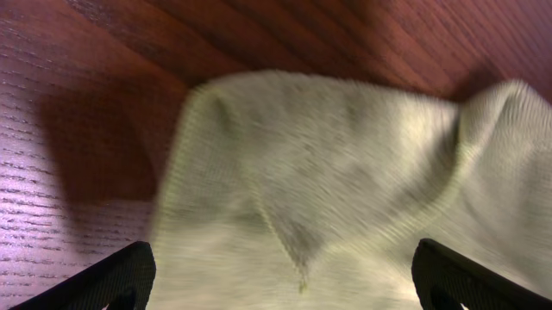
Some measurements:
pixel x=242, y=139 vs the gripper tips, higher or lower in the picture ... higher
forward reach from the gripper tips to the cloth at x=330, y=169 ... 6.5 centimeters
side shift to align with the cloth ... right 3.0 centimeters
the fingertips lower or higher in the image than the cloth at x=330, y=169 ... lower
